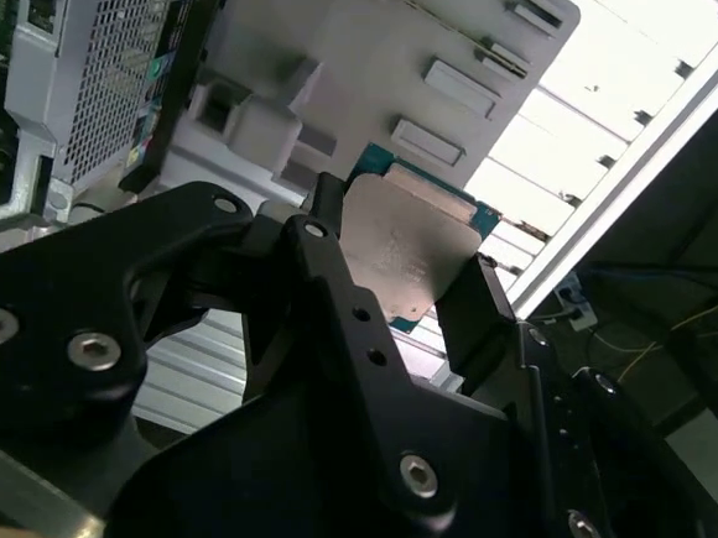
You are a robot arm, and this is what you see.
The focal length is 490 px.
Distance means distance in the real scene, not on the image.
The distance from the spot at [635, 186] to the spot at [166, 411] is 53.0 cm.
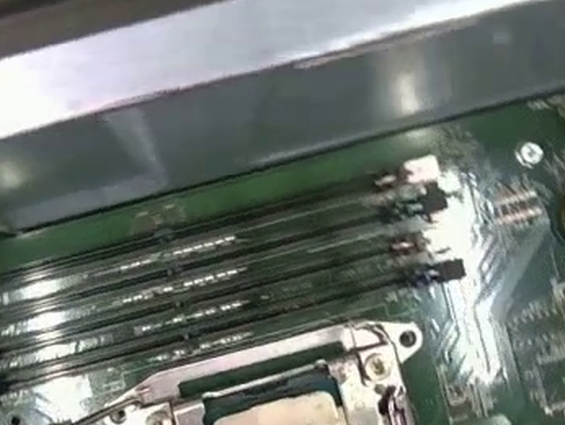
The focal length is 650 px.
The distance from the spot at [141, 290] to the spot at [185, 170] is 4.4 cm.
